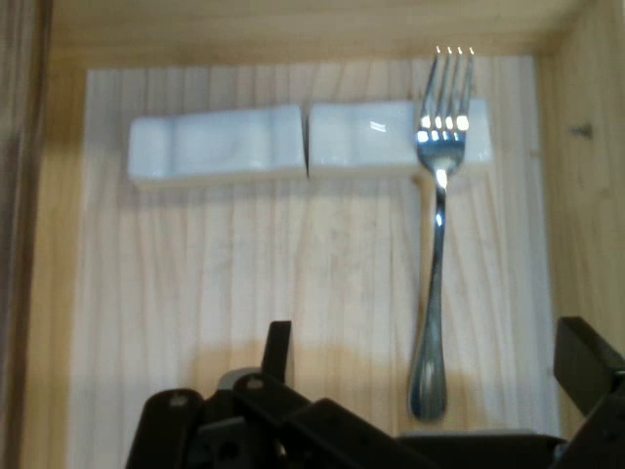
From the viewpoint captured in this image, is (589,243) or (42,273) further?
(42,273)

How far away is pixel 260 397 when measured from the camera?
12.2 cm

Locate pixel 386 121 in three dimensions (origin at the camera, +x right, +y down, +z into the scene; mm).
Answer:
(43, -65, 345)

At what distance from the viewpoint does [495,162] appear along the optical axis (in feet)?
1.166

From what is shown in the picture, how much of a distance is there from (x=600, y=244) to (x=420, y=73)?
0.487 ft

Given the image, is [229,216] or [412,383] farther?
[229,216]

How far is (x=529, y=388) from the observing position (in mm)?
328

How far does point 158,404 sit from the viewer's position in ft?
0.399

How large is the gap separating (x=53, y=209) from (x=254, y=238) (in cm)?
12.7

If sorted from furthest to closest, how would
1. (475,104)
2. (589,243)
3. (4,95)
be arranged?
(475,104) → (589,243) → (4,95)

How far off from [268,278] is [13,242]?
0.142 m

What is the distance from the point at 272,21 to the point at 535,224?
0.189 m

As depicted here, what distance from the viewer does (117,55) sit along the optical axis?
1.188 ft

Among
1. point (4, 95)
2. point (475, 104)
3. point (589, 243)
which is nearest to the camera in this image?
point (4, 95)

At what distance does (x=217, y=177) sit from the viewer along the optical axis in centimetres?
35.2

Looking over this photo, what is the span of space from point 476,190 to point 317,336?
12.8 centimetres

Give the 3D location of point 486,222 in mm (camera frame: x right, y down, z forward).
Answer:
(102, -7, 349)

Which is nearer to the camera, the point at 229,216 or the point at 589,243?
the point at 589,243

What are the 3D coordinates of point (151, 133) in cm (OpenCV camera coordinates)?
(-9.7, -6.0, 35.6)

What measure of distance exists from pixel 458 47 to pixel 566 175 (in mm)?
99

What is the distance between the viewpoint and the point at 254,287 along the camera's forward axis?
350mm

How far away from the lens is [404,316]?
34.0 centimetres

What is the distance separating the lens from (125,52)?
14.10 inches
